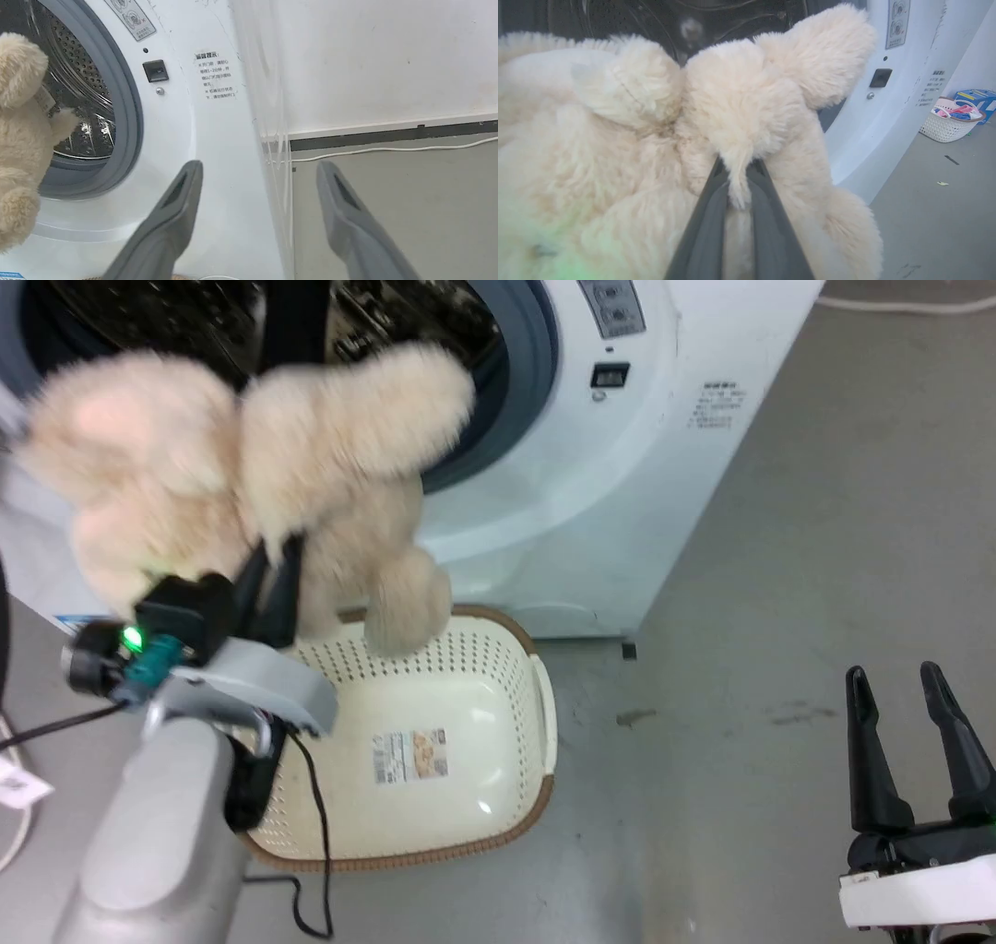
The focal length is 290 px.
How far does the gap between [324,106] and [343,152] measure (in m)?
0.164

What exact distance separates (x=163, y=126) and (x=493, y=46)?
0.853 m

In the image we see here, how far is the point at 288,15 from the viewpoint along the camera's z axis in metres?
0.741

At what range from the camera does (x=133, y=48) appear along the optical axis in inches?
11.63

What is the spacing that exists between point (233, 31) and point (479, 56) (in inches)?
31.06

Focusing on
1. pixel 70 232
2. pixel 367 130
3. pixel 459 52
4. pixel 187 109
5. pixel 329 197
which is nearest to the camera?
pixel 329 197

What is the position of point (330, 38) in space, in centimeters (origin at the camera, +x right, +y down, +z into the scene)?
(21.1, -26.6, 75.9)

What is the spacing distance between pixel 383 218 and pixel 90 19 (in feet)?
2.231

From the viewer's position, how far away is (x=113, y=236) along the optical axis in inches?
17.62

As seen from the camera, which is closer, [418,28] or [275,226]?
[275,226]

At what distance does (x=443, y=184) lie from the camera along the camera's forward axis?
71.2 cm

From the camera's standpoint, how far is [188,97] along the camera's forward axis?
0.976 feet

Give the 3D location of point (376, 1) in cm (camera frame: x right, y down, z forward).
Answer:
(30.9, -33.5, 69.8)

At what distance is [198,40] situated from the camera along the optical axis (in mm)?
262

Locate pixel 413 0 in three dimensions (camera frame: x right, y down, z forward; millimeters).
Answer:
(395, -334, 687)

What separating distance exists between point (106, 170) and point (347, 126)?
2.319ft

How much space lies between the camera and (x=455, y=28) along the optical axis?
70.6cm

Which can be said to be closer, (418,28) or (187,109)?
(187,109)

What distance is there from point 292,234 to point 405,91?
51.8cm

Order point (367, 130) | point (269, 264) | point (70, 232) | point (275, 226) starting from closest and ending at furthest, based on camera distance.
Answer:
point (275, 226)
point (269, 264)
point (70, 232)
point (367, 130)

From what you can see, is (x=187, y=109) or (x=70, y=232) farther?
(x=70, y=232)

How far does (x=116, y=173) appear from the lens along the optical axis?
39.1 cm

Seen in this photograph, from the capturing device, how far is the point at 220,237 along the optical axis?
40.6cm
